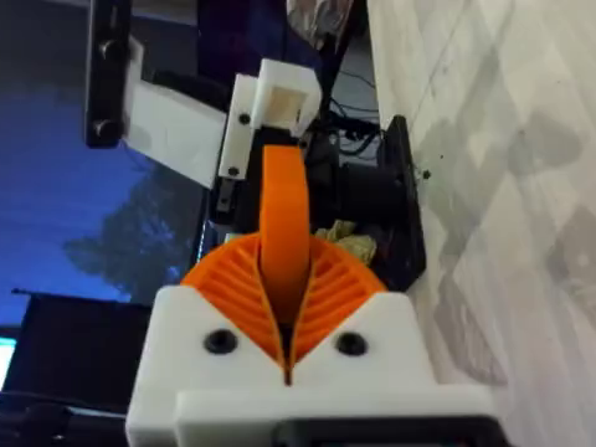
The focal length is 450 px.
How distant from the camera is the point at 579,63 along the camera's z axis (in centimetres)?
26.5

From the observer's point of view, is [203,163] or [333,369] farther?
[203,163]

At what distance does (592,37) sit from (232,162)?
0.22 meters

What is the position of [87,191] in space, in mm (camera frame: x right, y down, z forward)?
(-1224, -185, 2580)

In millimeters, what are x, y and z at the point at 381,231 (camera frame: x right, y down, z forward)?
(90, 9, 499)

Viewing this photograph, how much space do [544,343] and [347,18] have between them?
117.7 centimetres

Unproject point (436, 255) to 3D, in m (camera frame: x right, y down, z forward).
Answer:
(0.120, 0.027, 0.403)

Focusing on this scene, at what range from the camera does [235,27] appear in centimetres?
173.8

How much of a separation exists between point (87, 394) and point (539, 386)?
70.59 inches

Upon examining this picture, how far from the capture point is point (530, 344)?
0.27 metres

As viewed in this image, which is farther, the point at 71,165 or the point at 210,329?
the point at 71,165

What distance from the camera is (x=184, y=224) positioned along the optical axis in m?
2.63

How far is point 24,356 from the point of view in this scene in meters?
1.70

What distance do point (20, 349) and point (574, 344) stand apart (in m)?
1.96

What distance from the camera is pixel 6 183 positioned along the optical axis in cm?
249.0

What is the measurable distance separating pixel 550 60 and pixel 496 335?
17.9 centimetres

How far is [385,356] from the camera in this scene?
0.411ft

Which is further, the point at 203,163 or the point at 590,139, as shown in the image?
the point at 203,163

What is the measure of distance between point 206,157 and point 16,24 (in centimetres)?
349.2

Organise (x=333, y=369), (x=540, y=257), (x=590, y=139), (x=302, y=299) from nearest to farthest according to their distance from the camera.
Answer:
(x=333, y=369) → (x=302, y=299) → (x=590, y=139) → (x=540, y=257)

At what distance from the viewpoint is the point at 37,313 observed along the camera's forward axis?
1.81 meters

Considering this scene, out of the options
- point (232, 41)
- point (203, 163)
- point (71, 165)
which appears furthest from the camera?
point (71, 165)

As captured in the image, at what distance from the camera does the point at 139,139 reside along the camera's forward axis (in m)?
0.36
